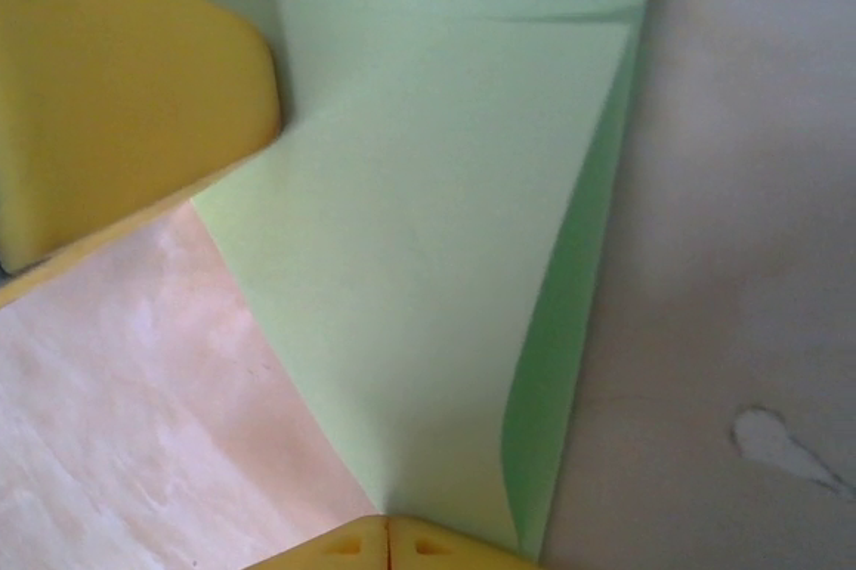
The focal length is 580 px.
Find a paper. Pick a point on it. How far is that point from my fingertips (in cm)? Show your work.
Where the fingertips would meet: at (387, 547), depth ≈ 9.3 cm
Paper: at (444, 158), depth ≈ 6.9 cm
Forward = object depth - fingertip depth = 6.9 - 9.3 = -2.4 cm
Right of the fingertips ≈ 0.7 cm
Down from the fingertips ≈ -5.6 cm
Total distance = √(forward² + right² + down²) = √((-2.4)² + 0.7² + (-5.6)²) = 6.1 cm
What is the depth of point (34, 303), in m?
0.15
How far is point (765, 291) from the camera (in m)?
0.05
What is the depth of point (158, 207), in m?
0.07
